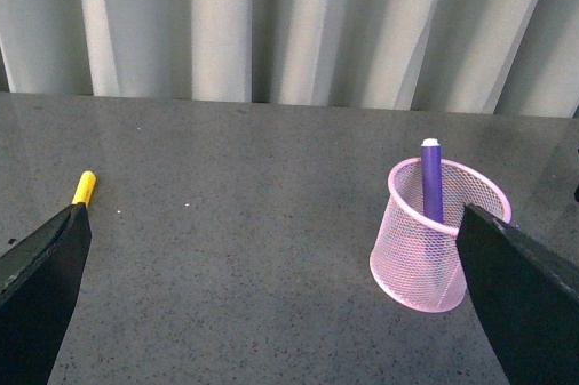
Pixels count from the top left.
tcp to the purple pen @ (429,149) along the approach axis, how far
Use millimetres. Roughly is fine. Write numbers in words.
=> Two hundred thirty-four millimetres
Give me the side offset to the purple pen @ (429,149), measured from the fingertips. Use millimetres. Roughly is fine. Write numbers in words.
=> One hundred fifty-six millimetres right
